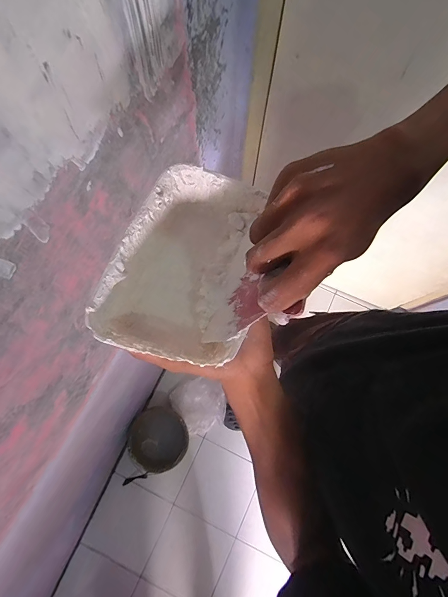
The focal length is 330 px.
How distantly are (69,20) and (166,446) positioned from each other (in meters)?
1.40

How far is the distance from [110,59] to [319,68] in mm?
470

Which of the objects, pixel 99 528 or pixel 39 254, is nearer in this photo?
pixel 39 254

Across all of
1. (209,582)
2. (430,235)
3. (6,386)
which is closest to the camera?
(6,386)

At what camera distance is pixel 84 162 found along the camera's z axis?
39.4 cm

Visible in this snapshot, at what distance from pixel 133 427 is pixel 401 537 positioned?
4.205 ft

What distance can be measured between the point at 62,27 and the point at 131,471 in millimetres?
1569

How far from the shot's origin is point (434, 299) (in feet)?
4.32

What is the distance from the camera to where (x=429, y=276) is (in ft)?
3.85

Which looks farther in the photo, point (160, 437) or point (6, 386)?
point (160, 437)

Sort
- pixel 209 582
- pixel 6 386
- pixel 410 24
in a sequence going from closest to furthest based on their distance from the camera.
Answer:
pixel 6 386
pixel 410 24
pixel 209 582

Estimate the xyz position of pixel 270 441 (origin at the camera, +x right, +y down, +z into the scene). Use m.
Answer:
(0.048, 0.148, 0.336)

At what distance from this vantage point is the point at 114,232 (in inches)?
20.80

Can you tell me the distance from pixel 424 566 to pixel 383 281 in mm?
1340

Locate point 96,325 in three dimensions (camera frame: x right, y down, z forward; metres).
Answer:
(-0.098, 0.021, 0.251)

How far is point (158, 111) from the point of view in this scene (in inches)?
19.51

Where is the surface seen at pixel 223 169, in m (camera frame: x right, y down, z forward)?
(-0.001, -0.387, 0.977)

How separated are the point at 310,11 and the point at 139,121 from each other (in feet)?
1.24

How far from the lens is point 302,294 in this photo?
20.1 cm

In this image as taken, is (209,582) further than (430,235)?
Yes

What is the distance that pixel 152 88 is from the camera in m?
0.46

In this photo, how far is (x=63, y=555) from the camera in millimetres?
1311

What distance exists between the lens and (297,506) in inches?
13.10
